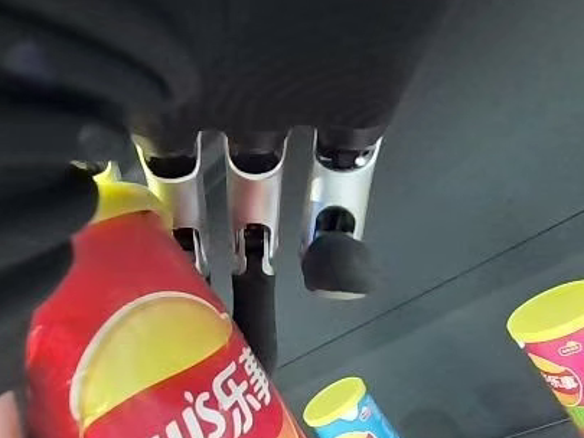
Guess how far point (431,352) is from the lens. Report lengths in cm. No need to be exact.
58 cm.
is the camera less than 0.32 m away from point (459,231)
Nope.
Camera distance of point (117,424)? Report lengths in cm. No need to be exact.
7 cm.
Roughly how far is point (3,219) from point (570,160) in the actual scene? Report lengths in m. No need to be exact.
0.53 m.
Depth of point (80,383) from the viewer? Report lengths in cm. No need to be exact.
7 cm.
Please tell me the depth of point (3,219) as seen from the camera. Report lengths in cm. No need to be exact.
5 cm.
